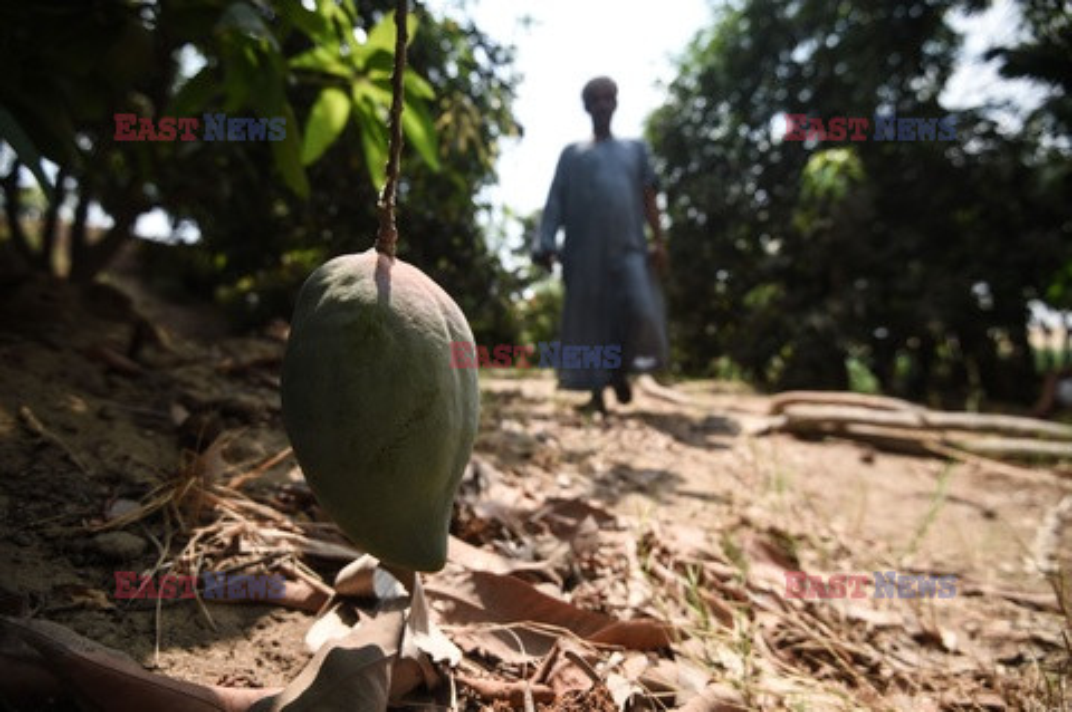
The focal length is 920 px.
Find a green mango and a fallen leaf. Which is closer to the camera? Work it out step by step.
Green mango: at (380, 405), depth ≈ 35.2 cm
Fallen leaf: at (528, 614), depth ≈ 46.5 cm
Comparison: 35.2 < 46.5
Closer: green mango
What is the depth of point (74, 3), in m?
0.55
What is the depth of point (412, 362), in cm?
35.8
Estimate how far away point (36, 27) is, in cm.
52.8
